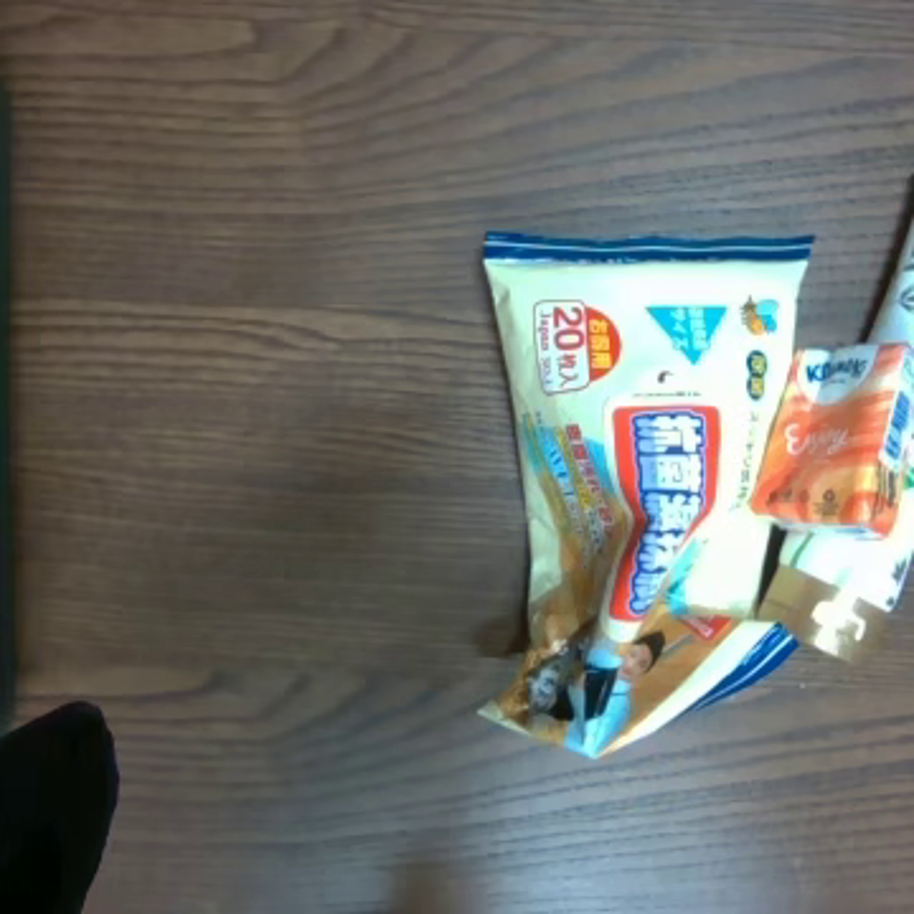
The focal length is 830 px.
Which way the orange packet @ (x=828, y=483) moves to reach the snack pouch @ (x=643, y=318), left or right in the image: left.
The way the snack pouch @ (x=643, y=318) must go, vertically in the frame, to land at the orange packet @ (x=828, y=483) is down.
